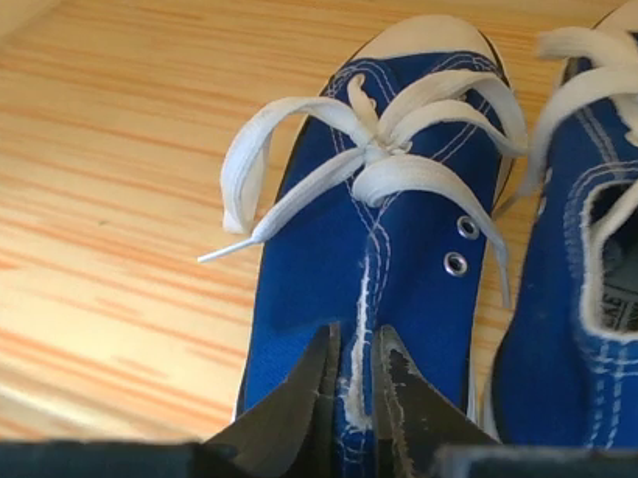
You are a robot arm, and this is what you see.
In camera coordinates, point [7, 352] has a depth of 21.7 cm.
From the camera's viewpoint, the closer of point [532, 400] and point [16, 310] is point [532, 400].
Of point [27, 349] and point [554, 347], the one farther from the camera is point [27, 349].
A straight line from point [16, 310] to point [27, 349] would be 2.0 cm long.
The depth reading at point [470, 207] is 17.4 cm.
